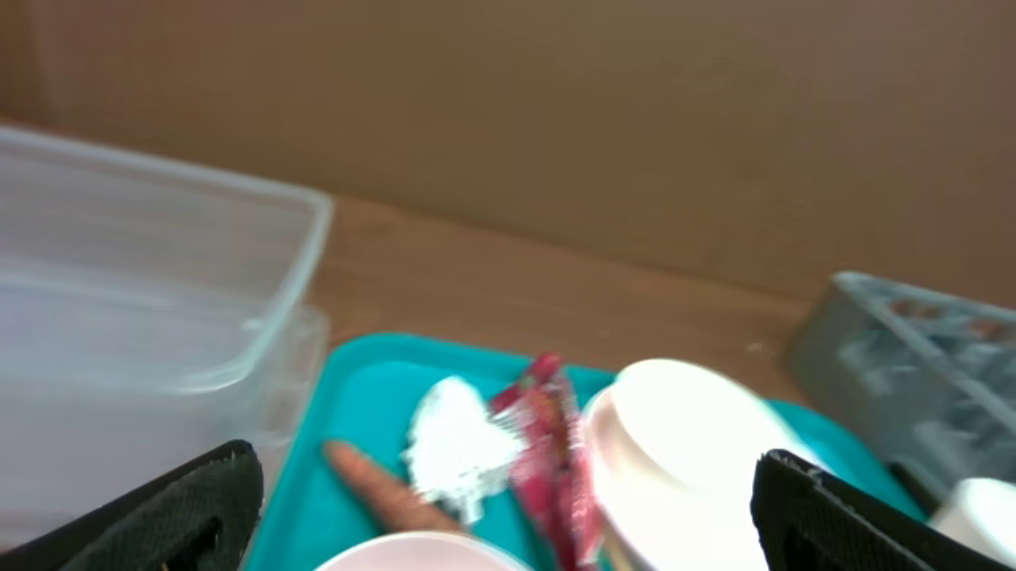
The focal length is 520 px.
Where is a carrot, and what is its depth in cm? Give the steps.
Position in the image: (404, 514)
Endpoints: (374, 516), (399, 481)
Apparent size = sqrt((399 - 374)^2 + (516 - 481)^2) = 43 px
Actual size ≈ 2.0 cm
Distance from the camera = focal length * actual size / apparent size = 520 * 2.0 / 43 = 24.2 cm
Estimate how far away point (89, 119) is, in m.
0.569
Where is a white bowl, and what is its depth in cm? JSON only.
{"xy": [424, 546], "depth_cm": 21.1}
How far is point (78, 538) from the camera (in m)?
0.059
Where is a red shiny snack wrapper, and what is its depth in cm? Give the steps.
Position in the image: (551, 482)
Endpoints: (512, 477), (586, 458)
Apparent size = sqrt((586 - 512)^2 + (477 - 458)^2) = 76 px
Actual size ≈ 4.5 cm
Distance from the camera = focal length * actual size / apparent size = 520 * 4.5 / 76 = 30.8 cm
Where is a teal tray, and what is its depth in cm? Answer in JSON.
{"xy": [383, 370], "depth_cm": 35.8}
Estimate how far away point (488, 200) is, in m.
0.611
